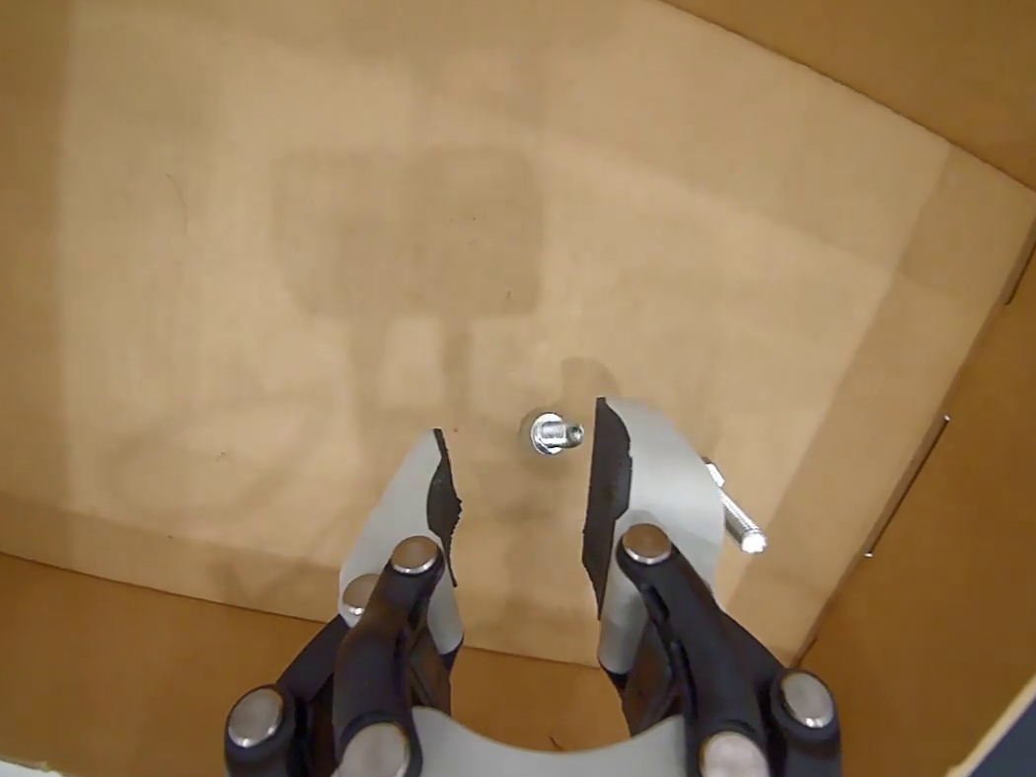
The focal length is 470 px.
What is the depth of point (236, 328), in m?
0.129
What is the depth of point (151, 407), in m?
0.135
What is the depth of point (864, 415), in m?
0.151
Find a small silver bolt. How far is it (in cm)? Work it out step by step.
Location: (551, 434)
Edges: (531, 440), (577, 423)
Size in pixels = sqrt((577 - 531)^2 + (440 - 423)^2) = 49 px
Physical size ≈ 1.5 cm
Depth = focal length * physical size / size in pixels = 470 * 1.5 / 49 = 14.4 cm
